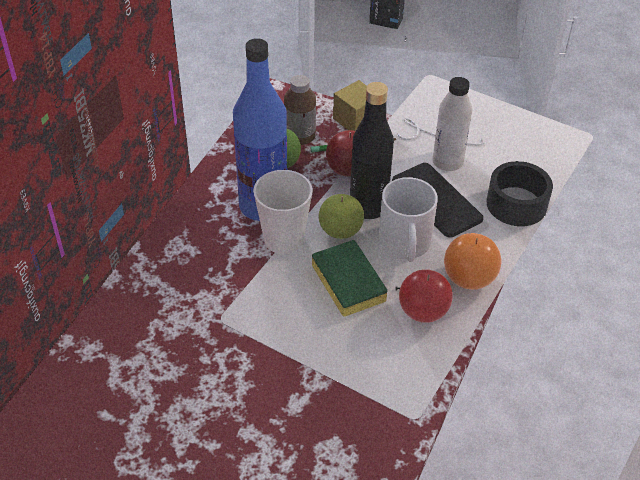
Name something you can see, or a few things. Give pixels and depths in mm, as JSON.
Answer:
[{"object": "block", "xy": [350, 105], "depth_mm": 1596}]

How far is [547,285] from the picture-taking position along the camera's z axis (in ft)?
8.273

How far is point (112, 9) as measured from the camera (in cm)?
155.9

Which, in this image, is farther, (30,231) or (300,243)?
(30,231)

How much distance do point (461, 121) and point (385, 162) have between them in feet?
0.527

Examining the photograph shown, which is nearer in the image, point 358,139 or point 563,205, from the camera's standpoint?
point 358,139

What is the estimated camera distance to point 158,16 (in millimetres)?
1701

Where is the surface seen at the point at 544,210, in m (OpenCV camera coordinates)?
(0.343, -0.045, 1.491)

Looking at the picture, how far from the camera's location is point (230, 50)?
317.3cm

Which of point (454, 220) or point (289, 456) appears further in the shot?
point (454, 220)

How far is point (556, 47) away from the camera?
2697mm

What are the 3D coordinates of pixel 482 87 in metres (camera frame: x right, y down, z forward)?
(0.510, -0.479, 3.063)

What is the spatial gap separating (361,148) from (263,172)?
14.7 centimetres

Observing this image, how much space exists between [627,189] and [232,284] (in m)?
1.695

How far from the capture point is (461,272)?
1.364 m

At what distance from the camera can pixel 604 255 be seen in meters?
2.594

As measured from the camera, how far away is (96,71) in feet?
5.166

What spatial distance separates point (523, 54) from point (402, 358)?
1.988 meters
